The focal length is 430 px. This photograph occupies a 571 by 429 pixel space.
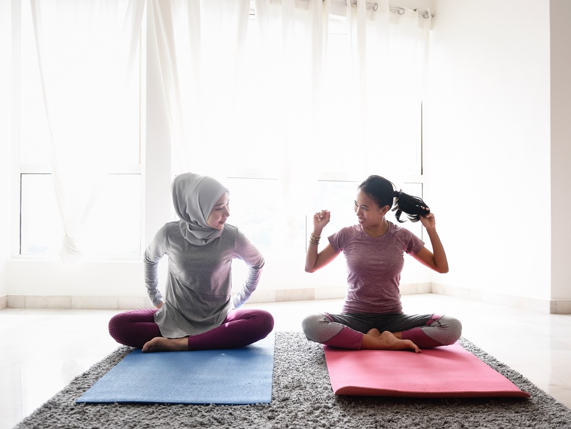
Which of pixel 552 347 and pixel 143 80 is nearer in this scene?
pixel 552 347

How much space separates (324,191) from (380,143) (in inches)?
27.2

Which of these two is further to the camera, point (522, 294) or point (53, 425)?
point (522, 294)

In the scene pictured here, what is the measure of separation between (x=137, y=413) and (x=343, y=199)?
9.94ft

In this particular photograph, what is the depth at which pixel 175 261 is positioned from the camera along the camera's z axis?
2.32m

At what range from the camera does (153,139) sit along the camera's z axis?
350 cm

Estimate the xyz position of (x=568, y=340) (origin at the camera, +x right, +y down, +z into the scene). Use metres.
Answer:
(1.66, 0.74, 2.49)

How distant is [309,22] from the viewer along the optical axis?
3.82m

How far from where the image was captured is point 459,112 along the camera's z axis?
13.4ft

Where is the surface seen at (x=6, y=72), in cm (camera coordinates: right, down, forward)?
(-231, -117, 361)

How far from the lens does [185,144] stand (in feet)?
11.3

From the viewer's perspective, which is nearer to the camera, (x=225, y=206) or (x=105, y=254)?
(x=225, y=206)

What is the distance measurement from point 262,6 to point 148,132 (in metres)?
1.44

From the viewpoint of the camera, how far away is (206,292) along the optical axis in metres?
2.30

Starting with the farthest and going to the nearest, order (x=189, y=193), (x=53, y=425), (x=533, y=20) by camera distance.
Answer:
1. (x=533, y=20)
2. (x=189, y=193)
3. (x=53, y=425)

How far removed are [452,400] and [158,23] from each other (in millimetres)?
3304

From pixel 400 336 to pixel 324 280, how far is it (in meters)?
1.81

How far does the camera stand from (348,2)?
392 centimetres

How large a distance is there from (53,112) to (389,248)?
2.81m

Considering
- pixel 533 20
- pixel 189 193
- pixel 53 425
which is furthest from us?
pixel 533 20

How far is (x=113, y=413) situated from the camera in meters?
1.49

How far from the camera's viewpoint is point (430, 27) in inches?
171

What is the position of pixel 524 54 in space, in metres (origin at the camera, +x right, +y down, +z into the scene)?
(1.93, -1.29, 3.43)
